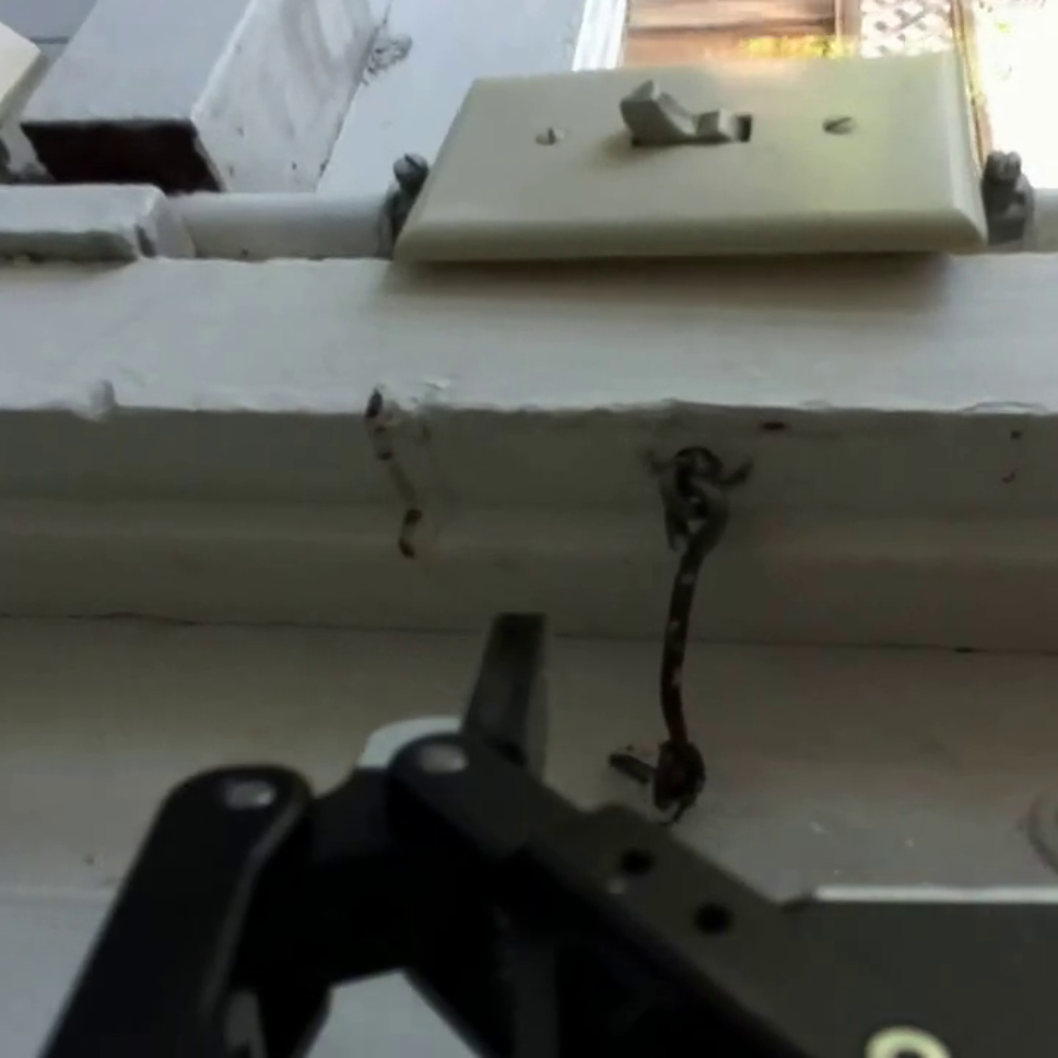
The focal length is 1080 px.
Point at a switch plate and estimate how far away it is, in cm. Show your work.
Location: (848, 178)
Opposite edges: (430, 173), (975, 150)
Apparent size = sqrt((975 - 430)^2 + (173 - 150)^2) = 545 px
True size ≈ 10.9 cm
Depth = focal length * true size / apparent size = 1080 * 10.9 / 545 = 21.6 cm
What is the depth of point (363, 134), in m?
0.32
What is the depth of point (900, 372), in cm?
19.1
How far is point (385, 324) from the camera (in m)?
0.21
